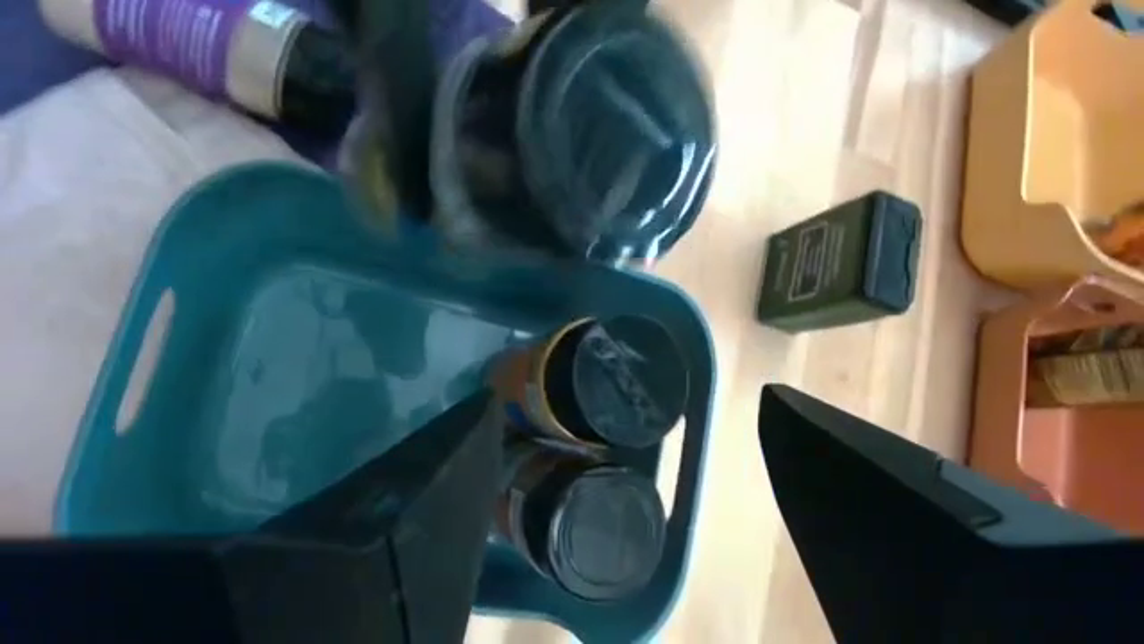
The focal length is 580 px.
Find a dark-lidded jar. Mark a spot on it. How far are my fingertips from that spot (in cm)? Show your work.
Where the fingertips would meet: pixel (628, 423), depth ≈ 10.9 cm
Dark-lidded jar: pixel (581, 521), depth ≈ 18.1 cm
Forward = object depth - fingertip depth = 18.1 - 10.9 = 7.2 cm
Right of the fingertips ≈ -0.7 cm
Down from the fingertips ≈ 4.3 cm
Distance = √(forward² + right² + down²) = √(7.2² + (-0.7)² + 4.3²) = 8.4 cm
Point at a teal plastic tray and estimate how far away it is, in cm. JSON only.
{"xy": [340, 328], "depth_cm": 26.2}
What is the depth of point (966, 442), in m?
0.382
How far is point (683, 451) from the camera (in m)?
0.242
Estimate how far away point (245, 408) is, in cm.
24.3
